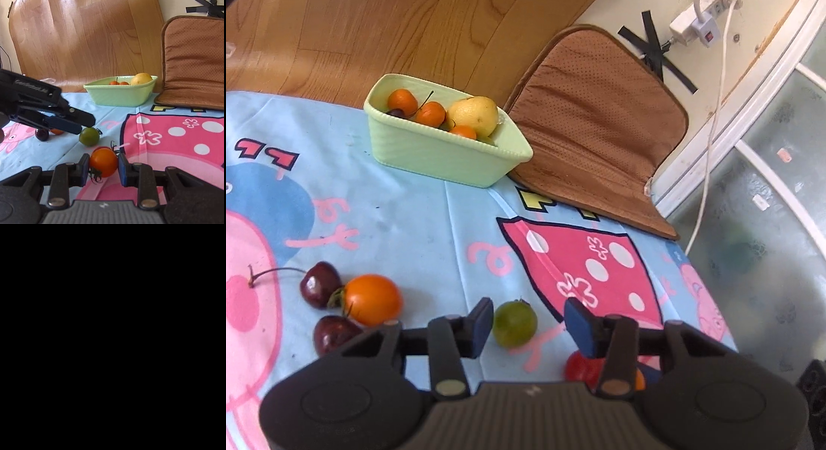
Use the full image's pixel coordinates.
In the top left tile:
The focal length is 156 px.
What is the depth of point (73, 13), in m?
0.459
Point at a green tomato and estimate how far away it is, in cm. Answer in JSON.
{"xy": [89, 136], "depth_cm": 22.4}
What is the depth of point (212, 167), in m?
0.142
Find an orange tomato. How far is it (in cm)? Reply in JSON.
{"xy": [104, 163], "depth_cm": 13.0}
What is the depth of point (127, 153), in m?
0.201
